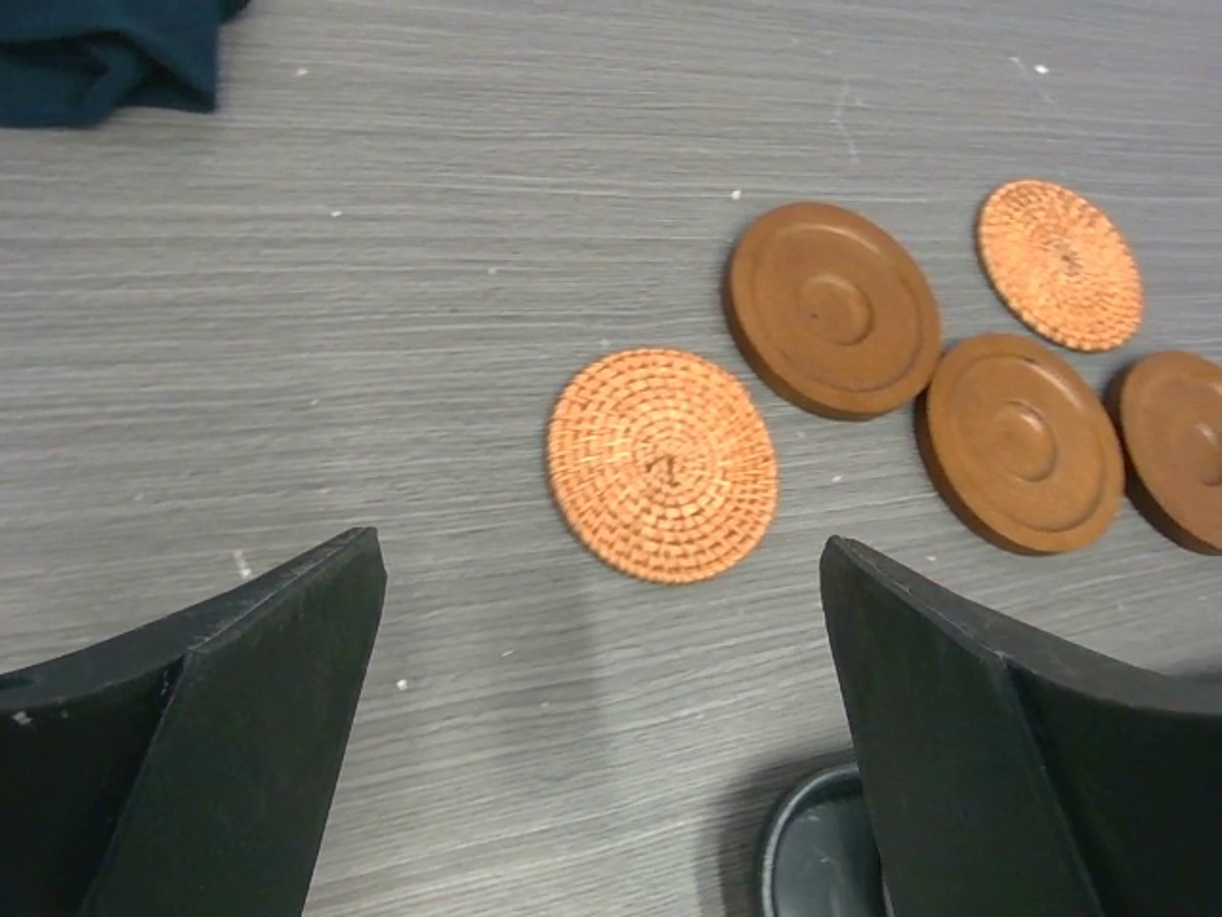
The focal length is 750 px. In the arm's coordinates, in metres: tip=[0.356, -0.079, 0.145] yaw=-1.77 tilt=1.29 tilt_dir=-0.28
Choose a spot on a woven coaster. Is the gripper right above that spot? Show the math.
Woven coaster: pixel (659, 447)
Where the gripper would land: (508, 644)
Error right in the picture ≈ 0.056 m
Error up in the picture ≈ 0.079 m
Picture right, in the arm's axes = (cos(yaw), sin(yaw)) = (cos(-1.77), sin(-1.77)) = (-0.198, -0.980)
Picture up, in the arm's axes = (-sin(yaw), cos(yaw)) = (0.980, -0.198)
Move = error right * picture right + error up * picture up = 0.056 * (-0.198, -0.980) + 0.079 * (0.980, -0.198) = (0.066, -0.071) m
New position = tip + move = (0.356, -0.079) + (0.066, -0.071) = (0.422, -0.150) m
Distance to move = sqrt(0.066^2 + (-0.071)^2) = 0.097 m
Lined up (within 0.02 m)? 0.097 >= 0.02, so no
